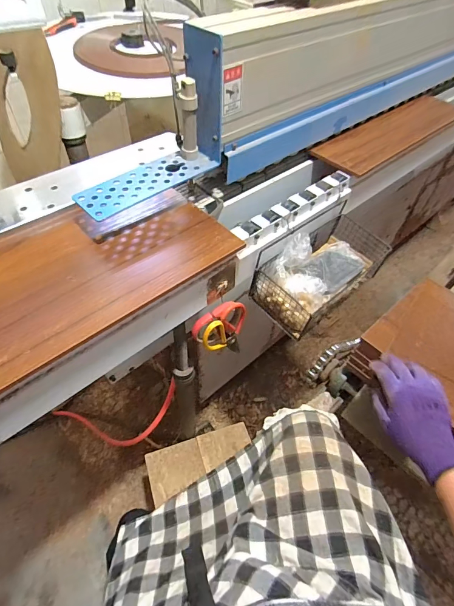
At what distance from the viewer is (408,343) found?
603 mm

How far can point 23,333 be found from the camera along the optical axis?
0.430 meters

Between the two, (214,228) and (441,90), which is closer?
(214,228)

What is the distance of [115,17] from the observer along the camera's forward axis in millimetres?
1348

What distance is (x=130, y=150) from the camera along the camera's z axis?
68.5cm

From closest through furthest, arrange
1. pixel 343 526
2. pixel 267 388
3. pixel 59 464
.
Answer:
1. pixel 343 526
2. pixel 59 464
3. pixel 267 388

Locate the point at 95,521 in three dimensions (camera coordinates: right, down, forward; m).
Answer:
(-0.406, 0.676, 1.087)

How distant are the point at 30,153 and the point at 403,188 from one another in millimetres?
1352

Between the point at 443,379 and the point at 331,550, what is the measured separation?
0.996ft

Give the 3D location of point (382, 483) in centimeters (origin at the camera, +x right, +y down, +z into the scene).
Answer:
(55.2, 64.1, 124.8)

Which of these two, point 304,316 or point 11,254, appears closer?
point 11,254

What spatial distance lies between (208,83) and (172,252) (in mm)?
253

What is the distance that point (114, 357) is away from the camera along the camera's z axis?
20.54 inches

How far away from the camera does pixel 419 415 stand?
46.1 cm

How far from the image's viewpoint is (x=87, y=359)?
0.483 m

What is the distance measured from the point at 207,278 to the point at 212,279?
0.014 metres

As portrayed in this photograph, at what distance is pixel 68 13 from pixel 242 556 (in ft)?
5.662

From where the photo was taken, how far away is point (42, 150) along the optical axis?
1024 mm

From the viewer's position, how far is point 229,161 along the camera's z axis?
596mm

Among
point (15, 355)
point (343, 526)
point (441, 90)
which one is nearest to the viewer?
point (15, 355)

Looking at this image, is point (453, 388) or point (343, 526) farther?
point (453, 388)

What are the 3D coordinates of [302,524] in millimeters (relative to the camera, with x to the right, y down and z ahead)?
(107, 315, 499)

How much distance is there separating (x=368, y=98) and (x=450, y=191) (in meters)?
1.655
